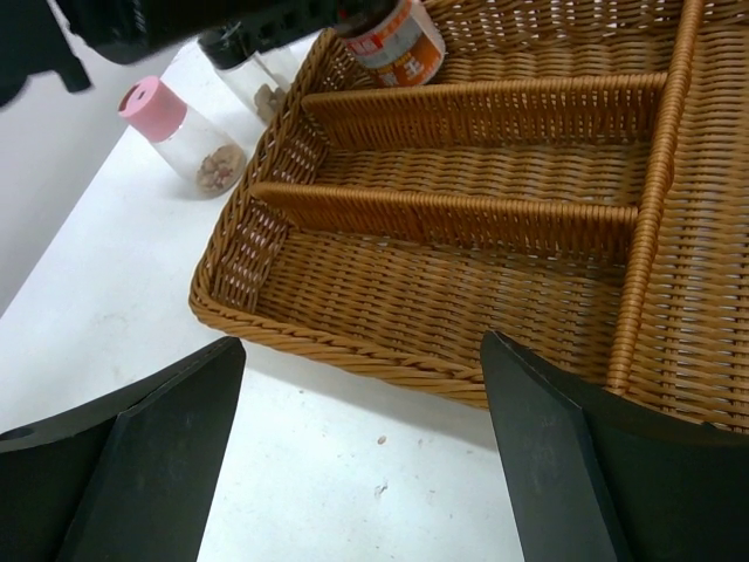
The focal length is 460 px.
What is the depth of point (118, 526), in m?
0.078
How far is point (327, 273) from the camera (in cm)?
34.0
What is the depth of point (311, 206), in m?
0.325
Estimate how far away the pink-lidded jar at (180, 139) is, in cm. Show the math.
Physical span ~ 5.2 cm
Edges: (164, 159), (201, 115)
Span in the image = sqrt((201 - 164)**2 + (159 - 115)**2) = 57 px
Distance = focal length * physical span / span in the image = 460 * 5.2 / 57 = 42.0 cm
